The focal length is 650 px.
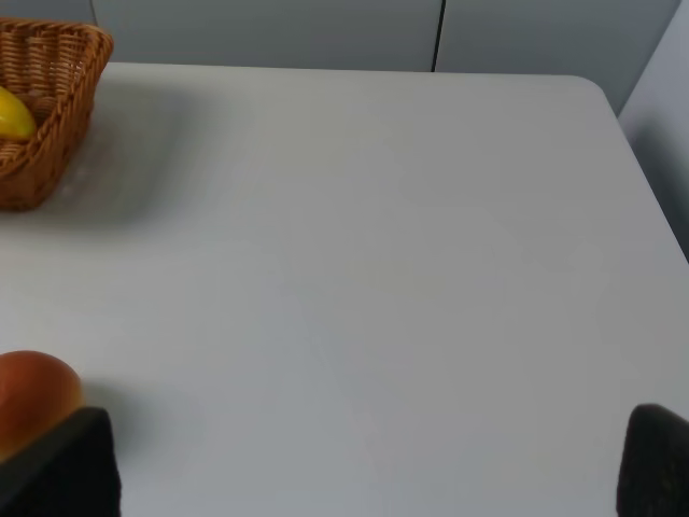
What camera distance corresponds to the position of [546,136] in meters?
0.60

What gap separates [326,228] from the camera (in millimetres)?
508

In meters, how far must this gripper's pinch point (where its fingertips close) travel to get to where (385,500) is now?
0.27

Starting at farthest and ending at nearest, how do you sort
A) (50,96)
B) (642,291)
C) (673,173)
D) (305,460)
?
(673,173) → (50,96) → (642,291) → (305,460)

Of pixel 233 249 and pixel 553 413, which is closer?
pixel 553 413

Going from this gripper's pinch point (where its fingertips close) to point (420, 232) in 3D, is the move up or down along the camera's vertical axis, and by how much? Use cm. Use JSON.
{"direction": "up", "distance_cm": 5.5}

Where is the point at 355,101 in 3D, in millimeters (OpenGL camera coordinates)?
(13, 154, -621)

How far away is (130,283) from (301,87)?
0.898 ft

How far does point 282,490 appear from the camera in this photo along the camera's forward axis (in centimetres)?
37.1

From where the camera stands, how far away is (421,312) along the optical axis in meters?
0.46

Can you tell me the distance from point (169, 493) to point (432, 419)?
16.1cm

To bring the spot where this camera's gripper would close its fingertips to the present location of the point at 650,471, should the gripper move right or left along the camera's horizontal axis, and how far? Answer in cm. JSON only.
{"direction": "right", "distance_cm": 4.6}

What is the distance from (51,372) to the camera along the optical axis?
0.37 metres

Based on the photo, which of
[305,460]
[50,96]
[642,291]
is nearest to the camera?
[305,460]

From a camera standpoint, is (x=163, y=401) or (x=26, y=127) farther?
(x=26, y=127)

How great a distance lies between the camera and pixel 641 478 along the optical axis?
4.36 inches

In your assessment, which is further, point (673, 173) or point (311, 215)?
point (673, 173)

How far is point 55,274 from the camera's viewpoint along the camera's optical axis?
0.47 metres

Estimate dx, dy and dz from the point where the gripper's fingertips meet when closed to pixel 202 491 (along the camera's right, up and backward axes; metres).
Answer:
(-0.083, -0.098, -0.249)

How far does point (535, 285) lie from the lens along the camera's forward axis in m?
0.48

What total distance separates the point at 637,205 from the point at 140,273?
401mm

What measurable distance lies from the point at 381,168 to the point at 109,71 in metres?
0.29

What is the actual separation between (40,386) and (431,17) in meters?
0.57

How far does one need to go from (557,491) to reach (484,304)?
13.7 cm

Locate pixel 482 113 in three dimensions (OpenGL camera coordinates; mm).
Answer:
(133, 142, -618)

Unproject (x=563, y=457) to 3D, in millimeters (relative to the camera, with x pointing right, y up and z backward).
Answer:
(132, -116, -392)

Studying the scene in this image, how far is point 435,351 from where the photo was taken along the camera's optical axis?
17.23 inches
